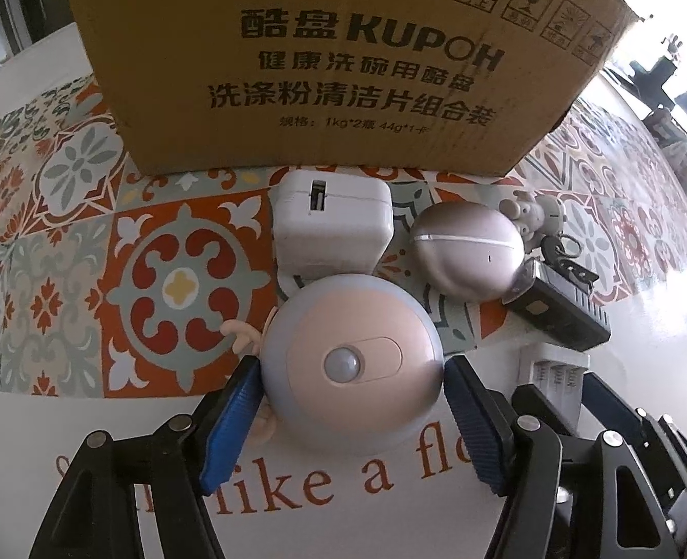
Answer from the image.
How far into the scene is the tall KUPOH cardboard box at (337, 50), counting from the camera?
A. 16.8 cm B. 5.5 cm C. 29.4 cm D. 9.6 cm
D.

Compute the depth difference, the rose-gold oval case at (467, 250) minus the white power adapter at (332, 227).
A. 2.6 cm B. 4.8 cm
A.

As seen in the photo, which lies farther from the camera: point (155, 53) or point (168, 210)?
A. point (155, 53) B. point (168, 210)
B.

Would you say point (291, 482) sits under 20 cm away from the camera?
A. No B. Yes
B.

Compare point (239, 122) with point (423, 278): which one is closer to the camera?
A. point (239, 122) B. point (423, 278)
A.

